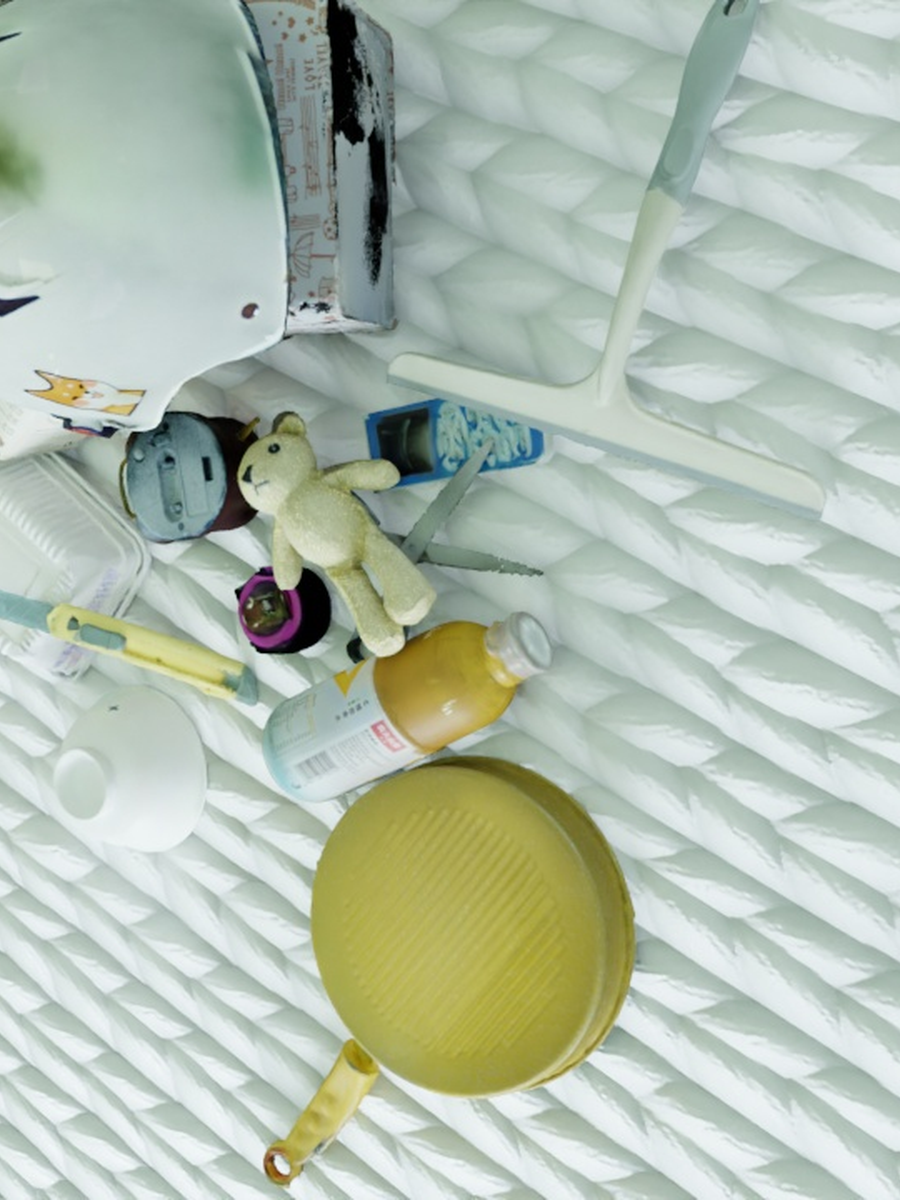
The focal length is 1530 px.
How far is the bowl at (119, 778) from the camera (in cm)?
104.2
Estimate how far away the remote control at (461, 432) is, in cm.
88.2
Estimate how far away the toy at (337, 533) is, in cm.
88.3
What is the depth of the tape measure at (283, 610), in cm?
95.8
